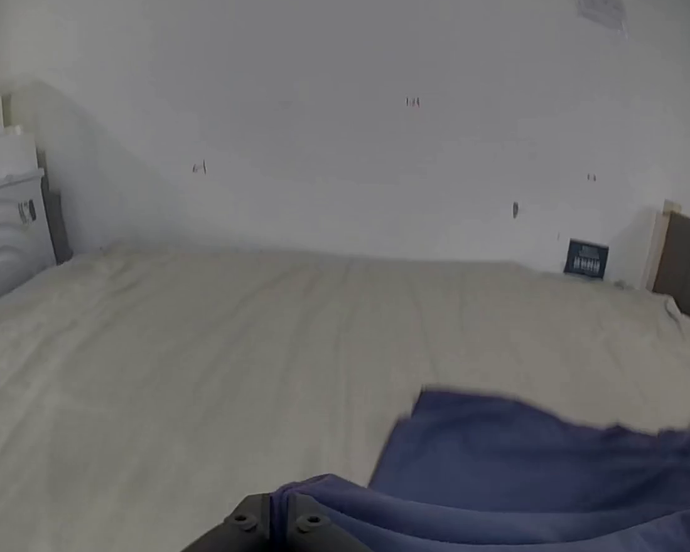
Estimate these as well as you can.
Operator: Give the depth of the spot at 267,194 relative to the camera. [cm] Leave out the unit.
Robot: 106.4
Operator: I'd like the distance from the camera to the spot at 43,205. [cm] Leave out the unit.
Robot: 95.0
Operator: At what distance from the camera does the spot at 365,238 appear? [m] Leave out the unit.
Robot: 1.092
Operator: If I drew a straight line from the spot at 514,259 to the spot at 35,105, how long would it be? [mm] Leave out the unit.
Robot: 1831
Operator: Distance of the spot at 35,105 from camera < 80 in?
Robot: Yes.
